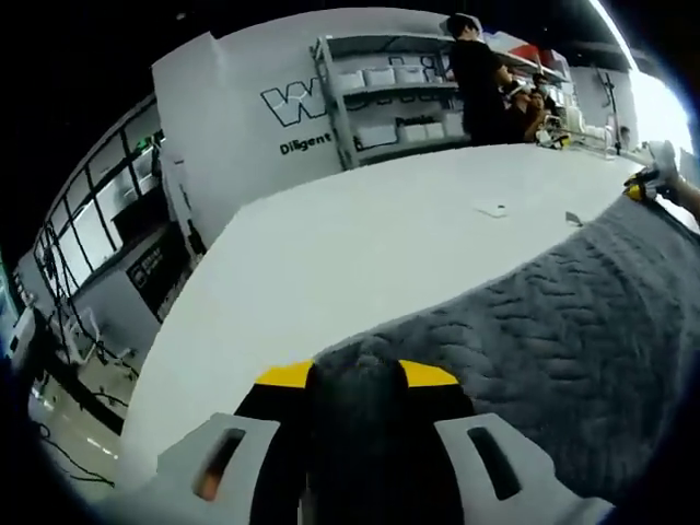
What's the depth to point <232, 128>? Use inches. Depth: 69.4 inches.
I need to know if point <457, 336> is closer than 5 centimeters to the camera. No.
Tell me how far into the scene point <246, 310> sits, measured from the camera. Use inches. It's about 8.4 inches away.
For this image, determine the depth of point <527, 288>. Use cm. Looks like 13.5 centimeters.
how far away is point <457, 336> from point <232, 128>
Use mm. It's about 2463 millimeters.
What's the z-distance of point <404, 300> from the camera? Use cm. That's 17.7 centimeters.
